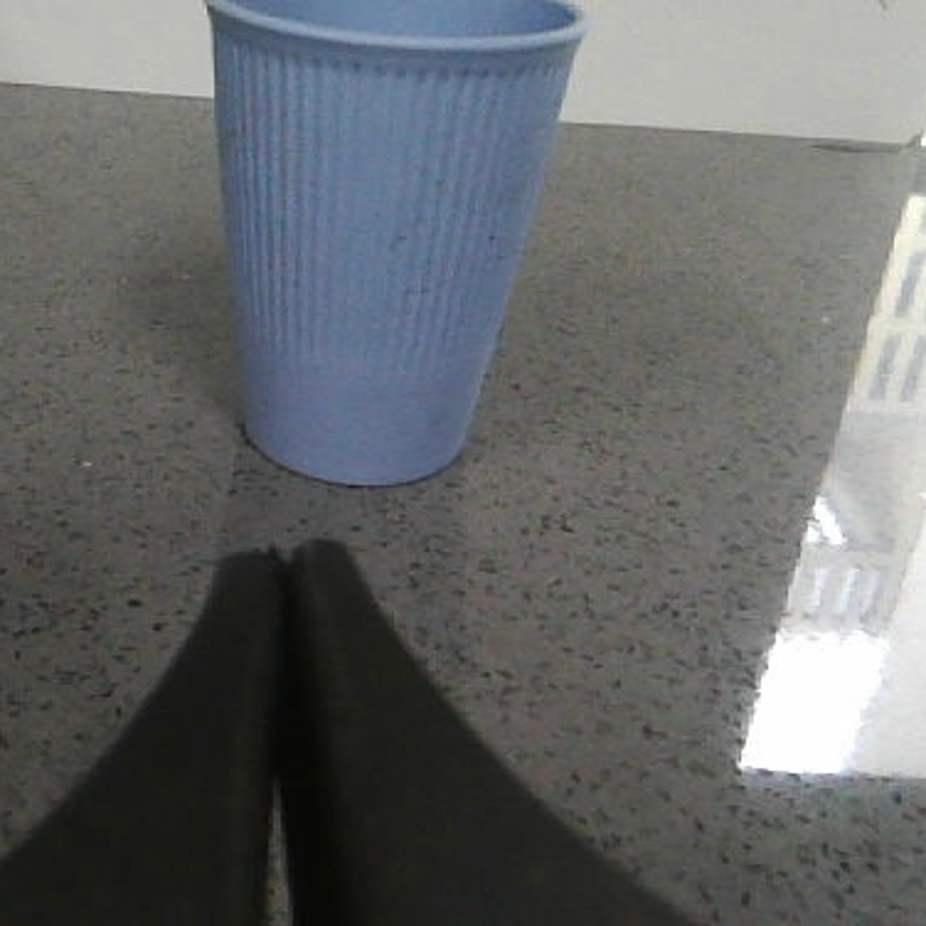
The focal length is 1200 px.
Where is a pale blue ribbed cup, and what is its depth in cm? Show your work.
Pixel: (390, 225)
Edges: (225, 226), (528, 226)
Apparent span = 528 − 225 = 303 px
Physical span ≈ 6.6 cm
Distance from the camera = focal length × physical span / apparent span = 1200 × 6.6 / 303 = 26.1 cm
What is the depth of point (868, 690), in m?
0.232
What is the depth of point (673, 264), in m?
0.424
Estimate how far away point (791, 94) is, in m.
0.561
